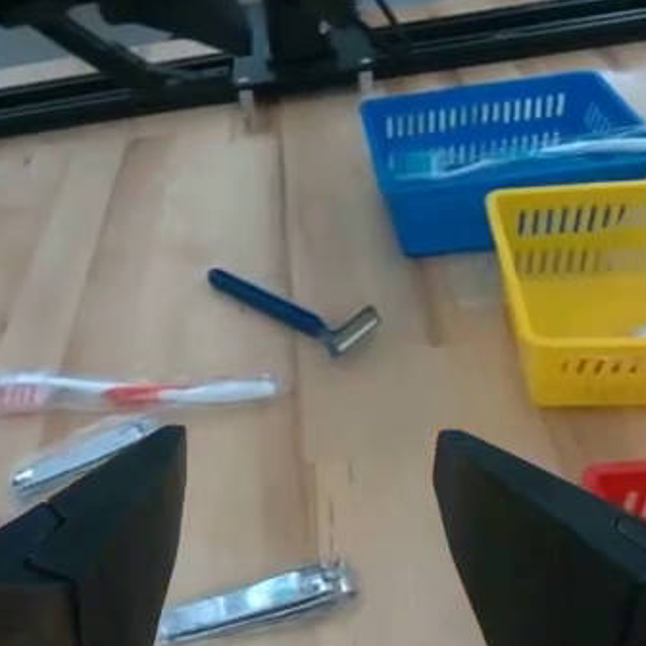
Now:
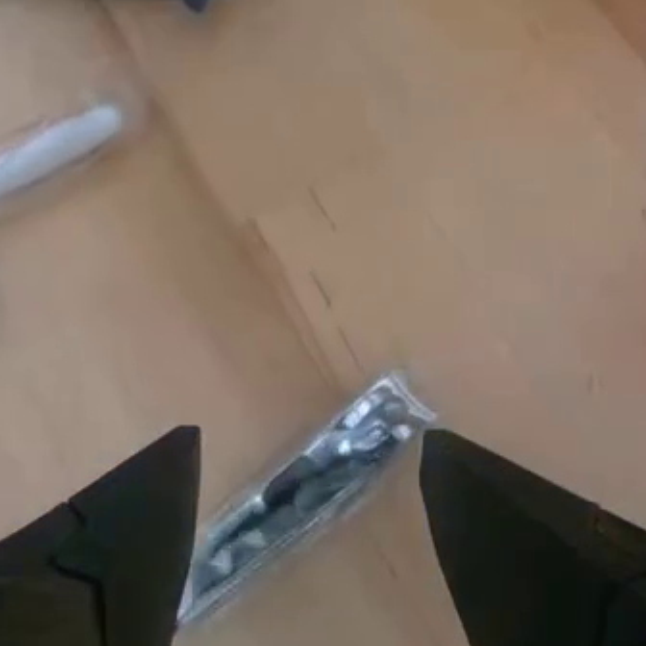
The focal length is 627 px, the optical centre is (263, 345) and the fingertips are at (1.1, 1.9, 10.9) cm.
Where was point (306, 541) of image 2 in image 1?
[257, 628]
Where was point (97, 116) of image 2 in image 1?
[264, 385]
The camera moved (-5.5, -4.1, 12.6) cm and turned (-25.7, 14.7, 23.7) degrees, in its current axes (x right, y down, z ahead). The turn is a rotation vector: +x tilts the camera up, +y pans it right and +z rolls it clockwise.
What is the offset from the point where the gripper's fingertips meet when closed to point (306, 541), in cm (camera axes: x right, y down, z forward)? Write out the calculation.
In image 1: (257, 628)
Lens distortion: small
With the camera's turn undone = (257, 628) rotated by (25.7, -14.7, -23.7) degrees = (154, 350)
Parallax in y = 350 - 541 = -191 px
Pixels from centre = 350 - 345 = 5 px
Depth = (focal length * move down - pixels from centre * move ahead) / parallax = (627 * (-4.1) - 5 * 12.6) / (-191) = (-2570.7 - 63) / (-191) = -2633.7 / (-191) = 13.8 cm
Right of the camera = (x - centre x) * depth / focal length = (306 - 263) * 13.8 / 627 = 0.9 cm
Down from the camera = (y - centre y) * depth / focal length = (541 - 345) * 13.8 / 627 = 4.3 cm
Offset = (right, down, depth) - fingertips = (0.9, 4.3, 13.8) - (1.1, 1.9, 10.9) = (-0.2, 2.4, 2.9) cm
Between the fingers? no
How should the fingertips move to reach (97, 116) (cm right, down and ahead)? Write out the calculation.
In image 1: (264, 385)
Lens distortion: small
With the camera's turn undone = (264, 385) rotated by (25.7, -14.7, -23.7) degrees = (51, 127)
Parallax in x = 51 - 97 = -46 px
Pixels from centre = 51 - 263 = -212 px
Depth = (focal length * move right - pixels from centre * move ahead) / parallax = (627 * (-5.5) - (-212) * 12.6) / (-46) = (-3448.5 - (-2671.2)) / (-46) = -777.3 / (-46) = 16.9 cm
Right of the camera = (x - centre x) * depth / focal length = (97 - 263) * 16.9 / 627 = -4.5 cm
Down from the camera = (y - centre y) * depth / focal length = (116 - 345) * 16.9 / 627 = -6.2 cm
Offset = (right, down, depth) - fingertips = (-4.5, -6.2, 16.9) - (1.1, 1.9, 10.9) = (-5.6, -8.1, 6.0) cm
Between the fingers? no
